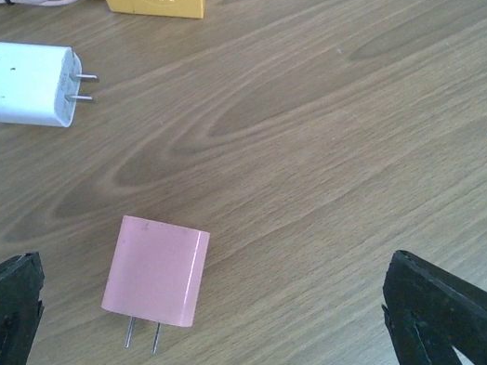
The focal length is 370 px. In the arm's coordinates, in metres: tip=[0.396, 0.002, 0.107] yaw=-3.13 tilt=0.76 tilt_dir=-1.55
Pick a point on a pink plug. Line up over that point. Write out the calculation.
Pink plug: pixel (157, 267)
Spot straight below the gripper: (212, 271)
Offset right in the image ≈ -0.025 m
Offset up in the image ≈ 0.002 m
Image right, in the arm's axes = (cos(yaw), sin(yaw)) = (cos(-3.13), sin(-3.13)) = (-1.000, -0.012)
Image up, in the arm's axes = (-sin(yaw), cos(yaw)) = (0.012, -1.000)
Move = offset right × image right + offset up × image up = -0.025 × (-1.000, -0.012) + 0.002 × (0.012, -1.000) = (0.025, -0.002) m
Goal = tip + move = (0.396, 0.002) + (0.025, -0.002) = (0.421, 0.000) m
Length of the move = √(0.025² + (-0.002)²) = 0.025 m
Already lined up (within 0.02 m)? 0.025 ≥ 0.02, so no
